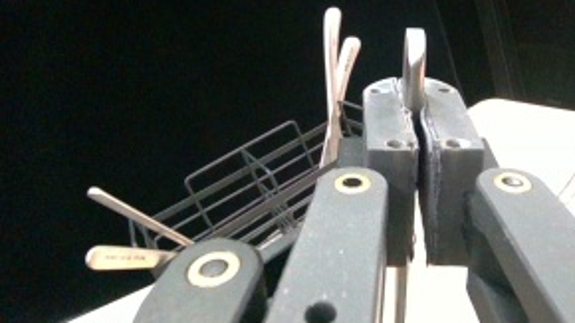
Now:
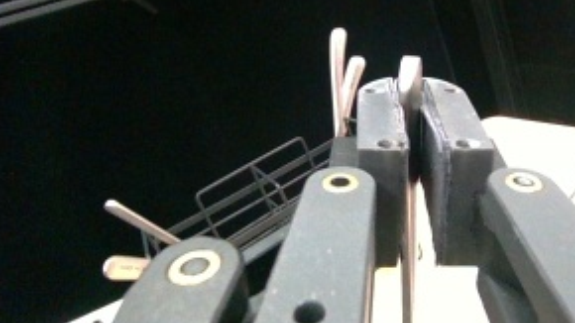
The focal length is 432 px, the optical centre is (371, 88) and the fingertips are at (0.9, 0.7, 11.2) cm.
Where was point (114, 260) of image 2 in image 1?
[97, 250]
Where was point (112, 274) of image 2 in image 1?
[95, 264]
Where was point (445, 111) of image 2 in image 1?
[437, 111]
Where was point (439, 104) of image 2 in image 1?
[432, 103]
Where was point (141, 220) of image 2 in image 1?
[127, 208]
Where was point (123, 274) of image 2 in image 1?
[108, 264]
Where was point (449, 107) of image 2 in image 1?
[441, 107]
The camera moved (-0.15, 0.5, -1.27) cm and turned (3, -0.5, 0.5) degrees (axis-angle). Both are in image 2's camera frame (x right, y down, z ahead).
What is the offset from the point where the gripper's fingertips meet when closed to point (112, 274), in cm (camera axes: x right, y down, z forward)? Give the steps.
Match in image 1: (95, 264)
Lens distortion: small
Corrected for the turn = (95, 264) rotated by (-3, 0.5, -0.5) degrees = (96, 292)
Disparity in y = 292 − 274 = 18 px
Pixels from centre = 292 − 88 = 204 px
Depth = (focal length × move down − pixels from centre × move ahead) / disparity = (432 × 0.5 − 204 × (-1.27)) / 18 = (216 − (-259.08)) / 18 = 475.08 / 18 = 26.4 cm
Right of the camera ≈ -16.0 cm
Down from the camera ≈ 11.5 cm
Offset = (right, down, depth) − fingertips = (-16.0, 11.5, 26.4) − (0.9, 0.7, 11.2) = (-16.9, 10.8, 15.2) cm
Would closing now pinch that exact spot? no
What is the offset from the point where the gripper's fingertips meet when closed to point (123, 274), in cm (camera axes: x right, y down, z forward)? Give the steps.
Match in image 1: (108, 264)
Lens distortion: small
Corrected for the turn = (108, 264) rotated by (-3, 0.5, -0.5) degrees = (109, 292)
Disparity in y = 292 − 274 = 18 px
Pixels from centre = 292 − 88 = 204 px
Depth = (focal length × move down − pixels from centre × move ahead) / disparity = (432 × 0.5 − 204 × (-1.27)) / 18 = (216 − (-259.08)) / 18 = 475.08 / 18 = 26.4 cm
Right of the camera ≈ -15.3 cm
Down from the camera ≈ 11.5 cm
Offset = (right, down, depth) − fingertips = (-15.3, 11.5, 26.4) − (0.9, 0.7, 11.2) = (-16.2, 10.8, 15.2) cm
Would closing now pinch that exact spot? no
